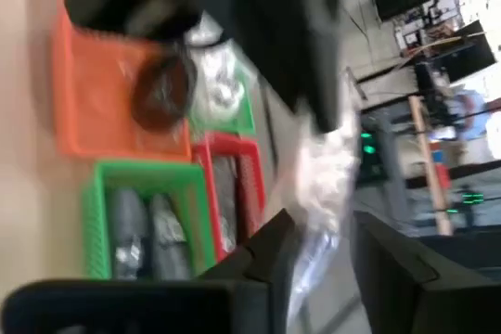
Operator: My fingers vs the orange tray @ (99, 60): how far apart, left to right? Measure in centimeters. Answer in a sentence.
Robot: The sideways correction needed to align the end effector with the orange tray @ (99, 60) is 21.7 cm to the left.
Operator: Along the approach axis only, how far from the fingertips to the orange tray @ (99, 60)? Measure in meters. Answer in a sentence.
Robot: In the pointing direction, the distance still to close between the jaws and the orange tray @ (99, 60) is 0.238 m.
